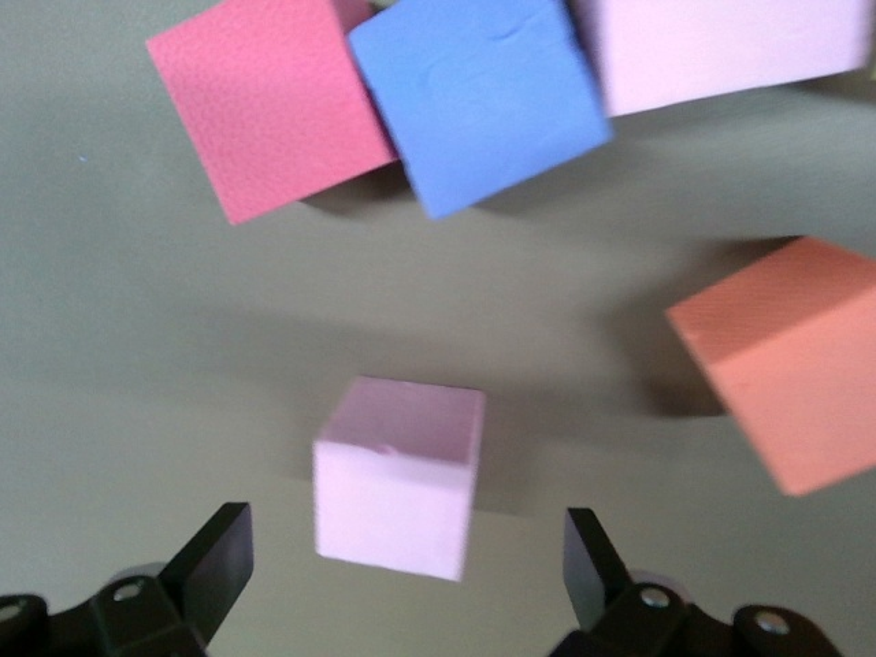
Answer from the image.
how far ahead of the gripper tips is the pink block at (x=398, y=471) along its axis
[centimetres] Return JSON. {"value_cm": 4.3}
